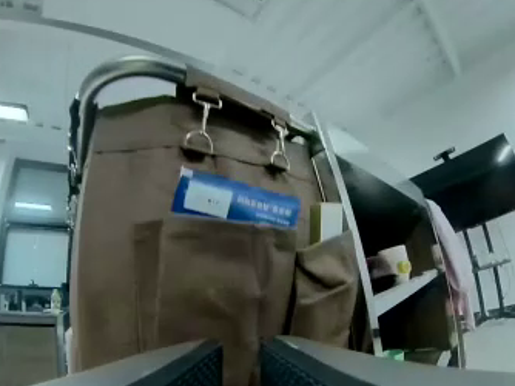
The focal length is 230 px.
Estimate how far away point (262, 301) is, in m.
0.166
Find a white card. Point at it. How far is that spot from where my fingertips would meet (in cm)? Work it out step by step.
Where the fingertips would meet: at (260, 326), depth ≈ 11.0 cm
White card: at (208, 199), depth ≈ 17.5 cm
Ahead = object depth - fingertip depth = 17.5 - 11.0 = 6.5 cm
Right of the fingertips ≈ -3.5 cm
Down from the fingertips ≈ -6.9 cm
Total distance = √(ahead² + right² + down²) = √(6.5² + (-3.5)² + (-6.9)²) = 10.1 cm
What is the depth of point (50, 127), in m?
2.195
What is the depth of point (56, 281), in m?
2.349
